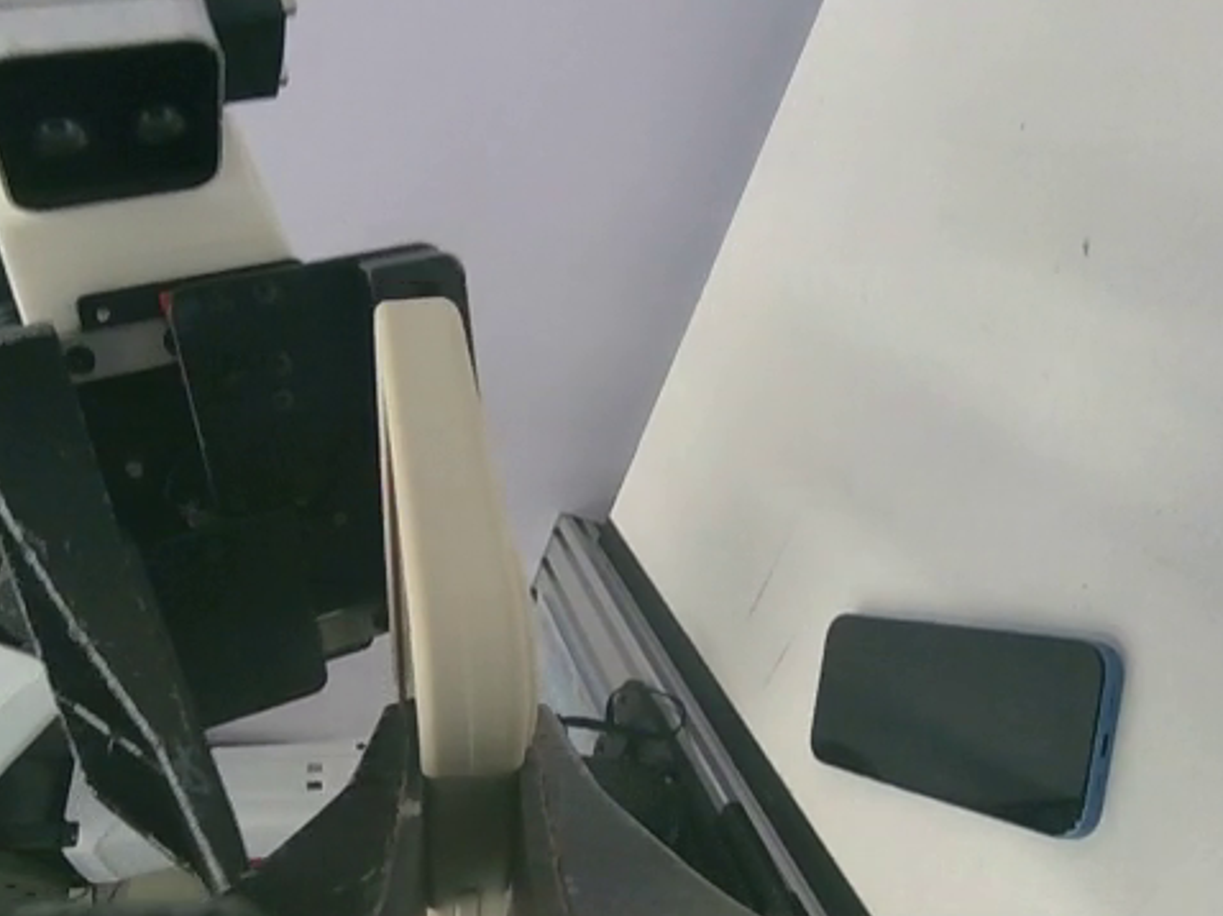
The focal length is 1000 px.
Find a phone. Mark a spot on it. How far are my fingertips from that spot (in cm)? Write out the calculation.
Where the fingertips would meet: at (479, 722), depth ≈ 14.9 cm
Phone: at (983, 720), depth ≈ 38.3 cm
Forward = object depth − fingertip depth = 38.3 − 14.9 = 23.4 cm
Right of the fingertips ≈ 19.2 cm
Down from the fingertips ≈ 2.7 cm
Total distance = √(forward² + right² + down²) = √(23.4² + 19.2² + 2.7²) = 30.4 cm
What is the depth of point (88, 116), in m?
0.182
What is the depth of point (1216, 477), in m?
0.318
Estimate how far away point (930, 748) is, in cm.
40.5
